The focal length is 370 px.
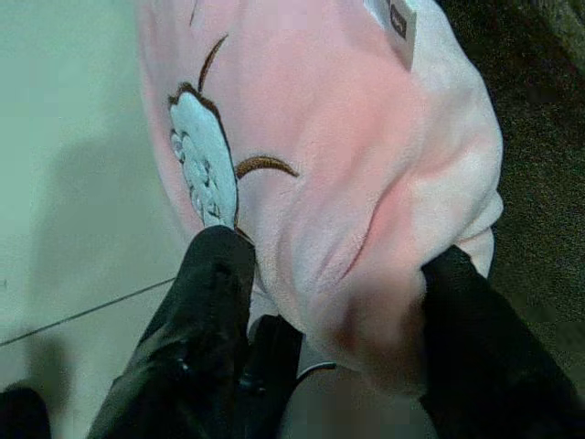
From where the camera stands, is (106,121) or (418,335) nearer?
(418,335)

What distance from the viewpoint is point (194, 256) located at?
0.250ft

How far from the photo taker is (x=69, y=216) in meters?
0.47

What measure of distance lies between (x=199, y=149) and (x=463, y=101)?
7.3cm

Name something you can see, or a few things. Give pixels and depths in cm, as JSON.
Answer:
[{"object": "small white tag", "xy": [398, 21], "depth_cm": 7.7}]

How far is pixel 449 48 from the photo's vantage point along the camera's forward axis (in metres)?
0.08

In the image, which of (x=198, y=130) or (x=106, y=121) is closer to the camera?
(x=198, y=130)

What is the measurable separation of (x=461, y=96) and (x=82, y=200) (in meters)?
0.50

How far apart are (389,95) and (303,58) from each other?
20 millimetres

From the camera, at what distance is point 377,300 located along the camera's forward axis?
2.73 inches

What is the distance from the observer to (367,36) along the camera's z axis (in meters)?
0.08

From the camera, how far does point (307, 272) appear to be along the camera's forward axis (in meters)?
0.07

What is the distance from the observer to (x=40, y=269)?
1.515 ft

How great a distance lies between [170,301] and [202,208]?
71 mm

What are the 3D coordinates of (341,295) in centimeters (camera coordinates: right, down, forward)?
(0.9, 1.5, 7.2)

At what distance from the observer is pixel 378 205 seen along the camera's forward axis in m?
0.07

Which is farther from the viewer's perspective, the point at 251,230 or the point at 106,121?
the point at 106,121

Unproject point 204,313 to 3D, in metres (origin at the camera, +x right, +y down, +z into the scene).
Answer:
(-0.016, 0.017, 0.065)
